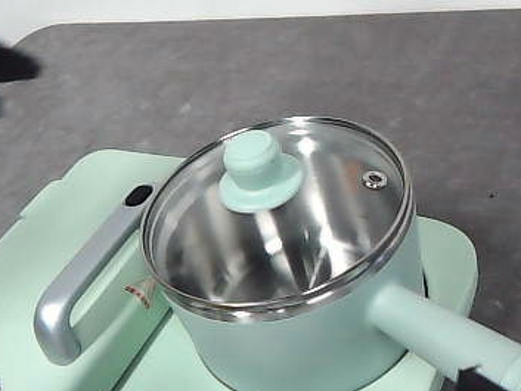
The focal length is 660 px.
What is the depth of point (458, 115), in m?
0.612
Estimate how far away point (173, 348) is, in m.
0.443
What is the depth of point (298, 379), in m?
0.366
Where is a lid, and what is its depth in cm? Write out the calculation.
Position in the image: (266, 225)
Opposite edges: (151, 268), (403, 166)
Size in pixels = √((403 - 151)² + (268 - 166)²) = 272 px
True size ≈ 15.0 cm
Distance from the camera = focal length × true size / size in pixels = 660 × 15.0 / 272 = 36.4 cm
